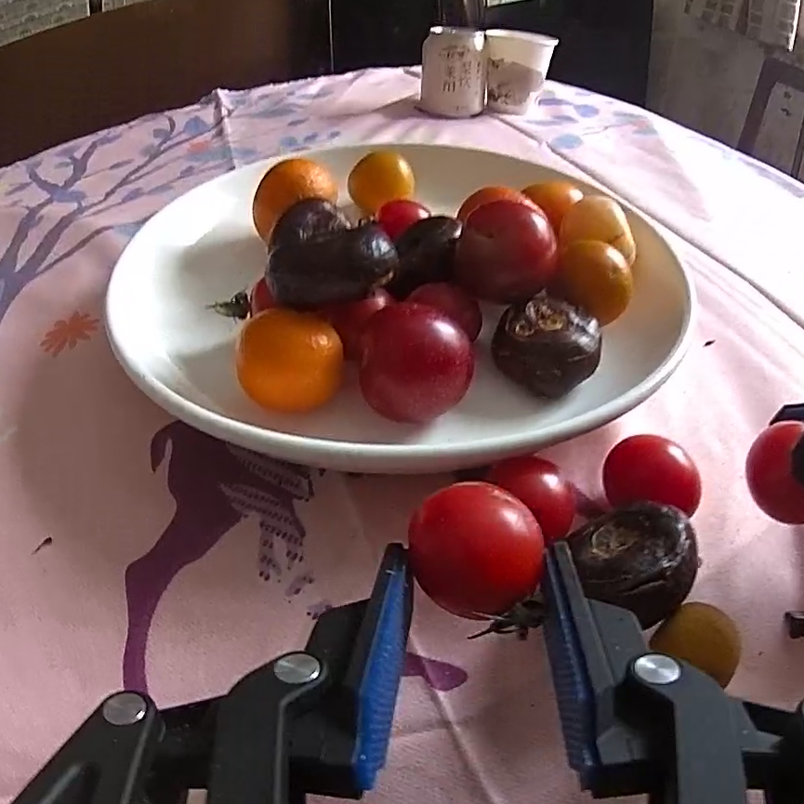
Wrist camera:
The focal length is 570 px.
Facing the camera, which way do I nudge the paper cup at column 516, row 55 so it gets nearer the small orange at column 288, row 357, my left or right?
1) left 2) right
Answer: 2)
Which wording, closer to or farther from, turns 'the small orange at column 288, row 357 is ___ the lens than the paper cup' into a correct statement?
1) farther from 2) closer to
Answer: 2)
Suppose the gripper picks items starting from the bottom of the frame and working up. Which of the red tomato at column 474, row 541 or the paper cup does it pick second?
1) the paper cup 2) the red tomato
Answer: 1)
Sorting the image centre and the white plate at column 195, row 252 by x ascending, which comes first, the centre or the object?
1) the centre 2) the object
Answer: 2)
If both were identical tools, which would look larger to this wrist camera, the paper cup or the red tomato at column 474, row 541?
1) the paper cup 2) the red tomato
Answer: 2)
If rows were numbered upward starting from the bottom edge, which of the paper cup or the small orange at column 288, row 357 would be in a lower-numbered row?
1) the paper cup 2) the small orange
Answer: 2)
